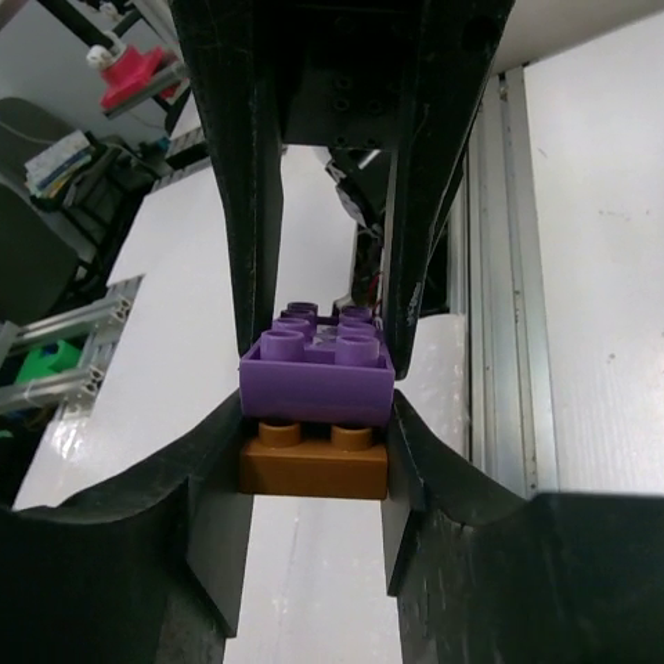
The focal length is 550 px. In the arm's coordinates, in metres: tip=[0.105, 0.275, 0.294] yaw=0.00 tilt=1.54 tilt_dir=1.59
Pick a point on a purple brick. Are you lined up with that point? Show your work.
Purple brick: pixel (320, 374)
Going straight down, the gripper lands at: (544, 600)
Gap right in the picture ≈ 0.018 m, ignoring height (the point only appears left of the landing spot because of the viewpoint)
Gap up in the picture ≈ -0.015 m, ignoring height (the point only appears above the landing spot because of the viewpoint)
Picture right, in the arm's axes = (cos(yaw), sin(yaw)) = (cos(0.00), sin(0.00)) = (1.000, 0.000)
Picture up, in the arm's axes = (-sin(yaw), cos(yaw)) = (0.000, 1.000)
Move = gap right · picture right + gap up · picture up = 0.018 · (1.000, 0.000) + (-0.015) · (0.000, 1.000) = (0.018, -0.015) m
Goal = tip + move = (0.105, 0.275) + (0.018, -0.015) = (0.123, 0.260) m
Length of the move = √(0.018² + (-0.015)²) = 0.023 m
Lined up (within 0.02 m)? 0.023 ≥ 0.02, so no
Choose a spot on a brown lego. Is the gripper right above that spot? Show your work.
Brown lego: pixel (345, 466)
Going straight down, the gripper lands at: (544, 600)
Gap right in the picture ≈ 0.016 m, ignoring height (the point only appears left of the landing spot because of the viewpoint)
Gap up in the picture ≈ -0.029 m, ignoring height (the point only appears above the landing spot because of the viewpoint)
Picture right, in the arm's axes = (cos(yaw), sin(yaw)) = (cos(0.00), sin(0.00)) = (1.000, 0.000)
Picture up, in the arm's axes = (-sin(yaw), cos(yaw)) = (0.000, 1.000)
Move = gap right · picture right + gap up · picture up = 0.016 · (1.000, 0.000) + (-0.029) · (0.000, 1.000) = (0.016, -0.029) m
Goal = tip + move = (0.105, 0.275) + (0.016, -0.029) = (0.121, 0.246) m
Length of the move = √(0.016² + (-0.029)²) = 0.033 m
Lined up (within 0.02 m)? 0.033 ≥ 0.02, so no
